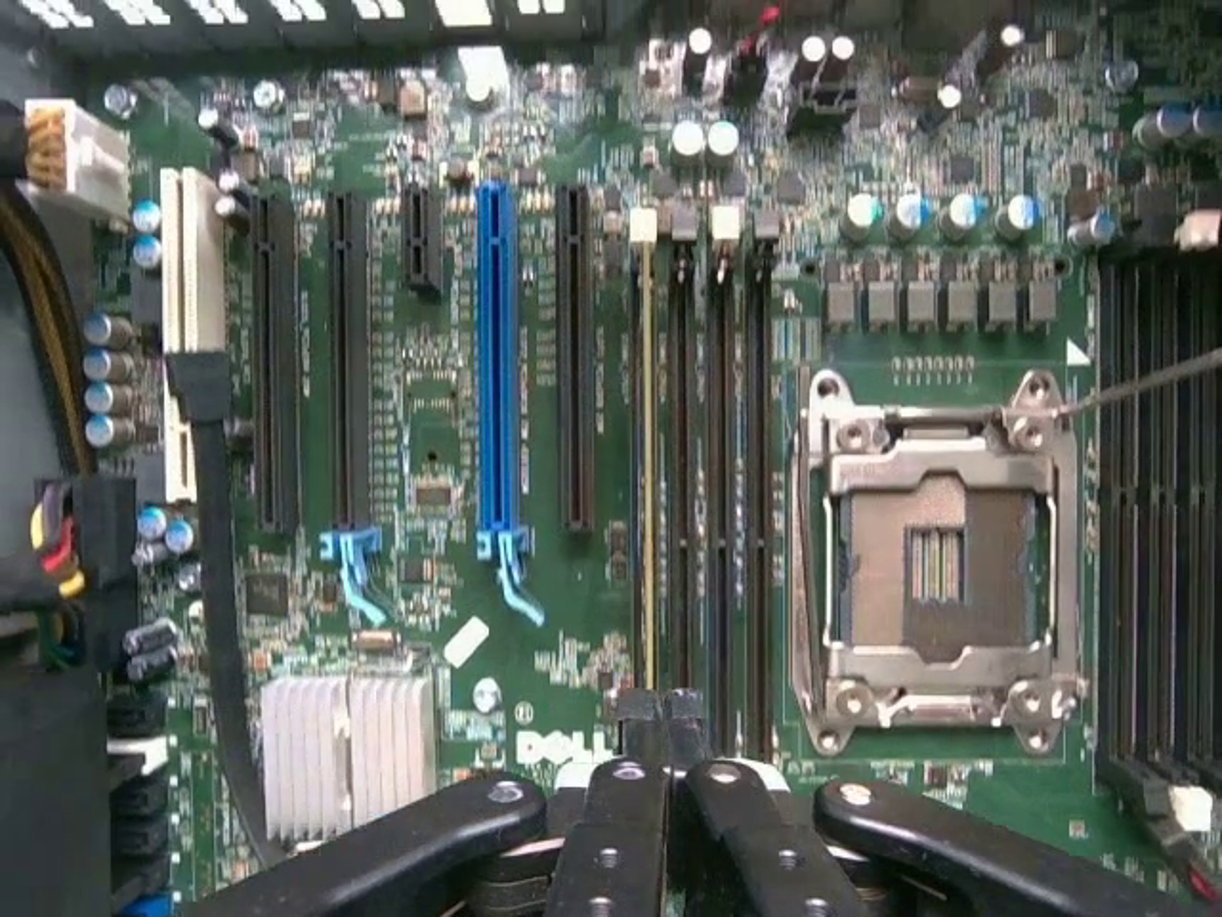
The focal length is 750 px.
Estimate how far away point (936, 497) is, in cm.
19.8
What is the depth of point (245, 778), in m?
0.205
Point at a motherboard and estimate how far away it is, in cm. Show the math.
Location: (680, 381)
Edge pixels: (101, 459), (1096, 446)
Apparent span = sqrt((1096 - 101)^2 + (459 - 446)^2) = 995 px
Actual span: about 27.2 cm
Depth = focal length * actual span / apparent span = 750 * 27.2 / 995 = 20.5 cm
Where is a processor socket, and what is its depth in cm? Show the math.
Location: (936, 597)
Edge pixels: (935, 407), (935, 725)
Apparent span = 725 - 407 = 318 px
Actual span: about 8.3 cm
Depth = focal length * actual span / apparent span = 750 * 8.3 / 318 = 19.6 cm
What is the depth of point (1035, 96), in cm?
19.8
